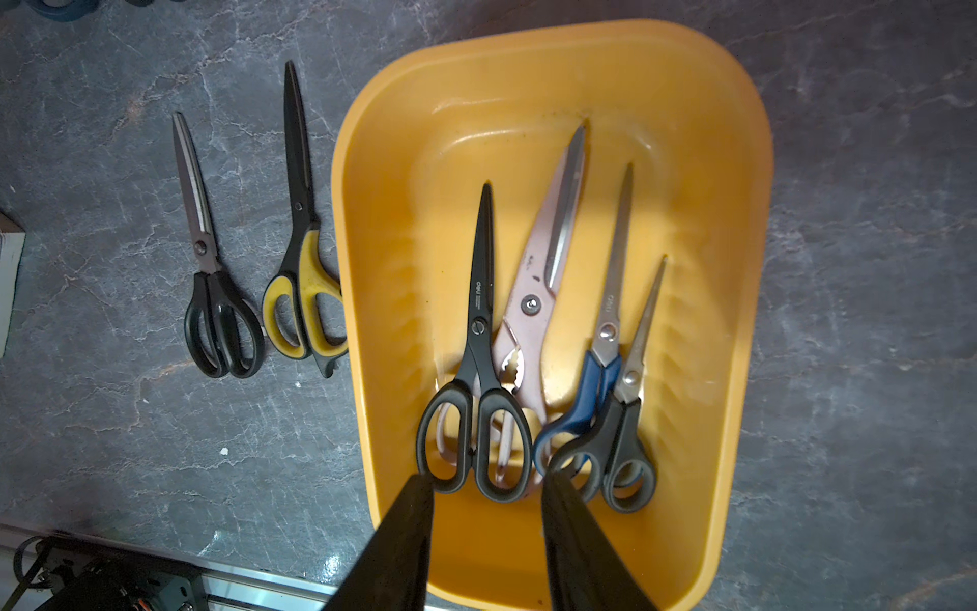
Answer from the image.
Am I, at my fingertips, closer than 10 in to the shallow yellow plastic box at 469,113?
Yes.
Where is the blue-handled scissors at 602,361 left-right relative to the gripper fingers, and how far?
Probably 2.7 in to the right.
What's the approach-axis offset to the blue-handled scissors at 602,361 from the fingertips?
I'd say 4.0 in.
